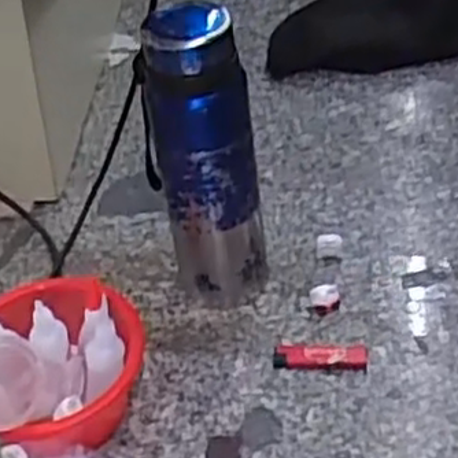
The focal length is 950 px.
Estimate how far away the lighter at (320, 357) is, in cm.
77.3
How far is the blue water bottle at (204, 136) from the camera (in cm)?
78.8
